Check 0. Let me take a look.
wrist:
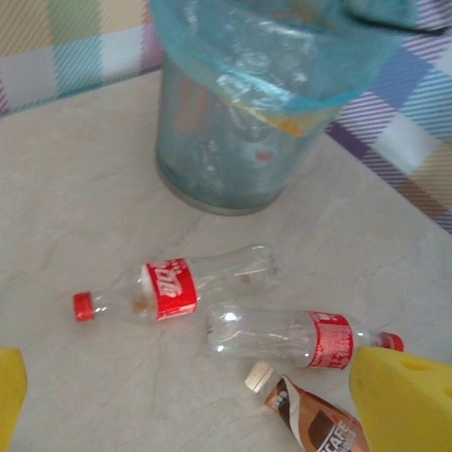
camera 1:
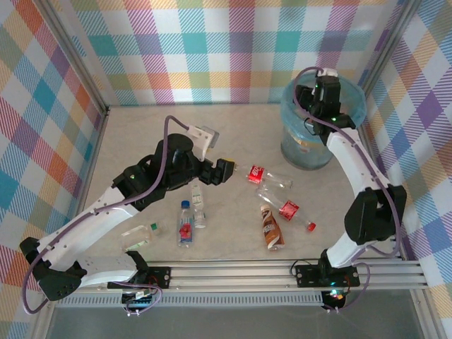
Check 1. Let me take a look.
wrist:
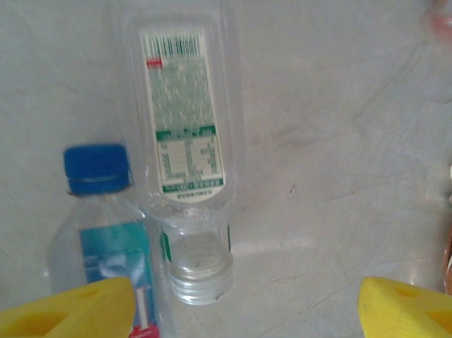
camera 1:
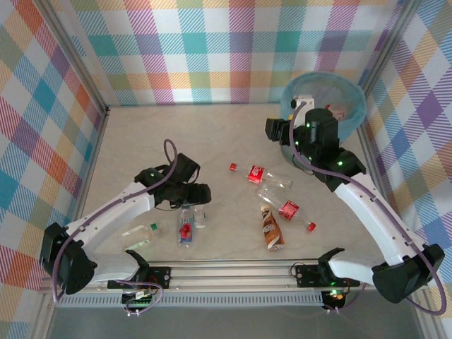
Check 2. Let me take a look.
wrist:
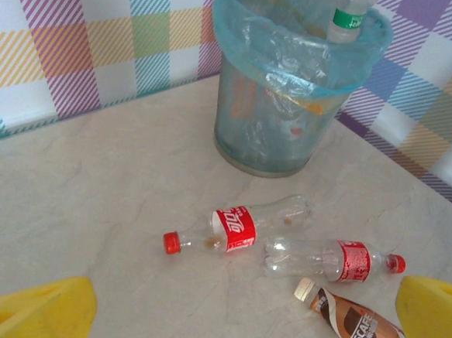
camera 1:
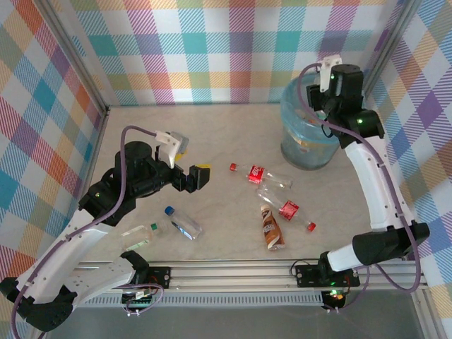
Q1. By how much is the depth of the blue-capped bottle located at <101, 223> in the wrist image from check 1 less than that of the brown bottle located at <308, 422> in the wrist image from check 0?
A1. 16.2 cm.

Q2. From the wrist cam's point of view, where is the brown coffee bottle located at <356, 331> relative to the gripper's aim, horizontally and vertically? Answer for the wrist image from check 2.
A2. Right: 14.4 cm and down: 27.2 cm.

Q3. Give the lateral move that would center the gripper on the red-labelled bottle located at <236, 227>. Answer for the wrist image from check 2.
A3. Left: 1.0 cm.

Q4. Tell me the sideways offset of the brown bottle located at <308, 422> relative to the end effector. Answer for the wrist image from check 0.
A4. Right: 11.8 cm.

